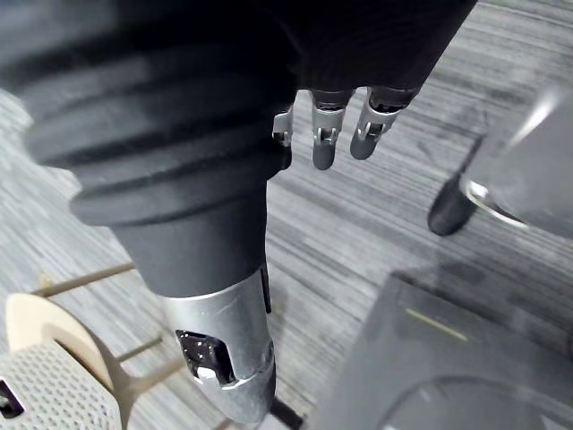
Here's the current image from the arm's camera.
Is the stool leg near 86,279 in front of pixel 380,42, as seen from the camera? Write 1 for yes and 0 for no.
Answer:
0
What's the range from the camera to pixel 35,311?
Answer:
0.495 m
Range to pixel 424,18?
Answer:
0.069 m
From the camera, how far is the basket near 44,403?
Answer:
0.353 m
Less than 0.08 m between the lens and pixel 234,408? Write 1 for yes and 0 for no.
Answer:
0
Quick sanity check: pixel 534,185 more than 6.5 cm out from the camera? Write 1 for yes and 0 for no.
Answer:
1
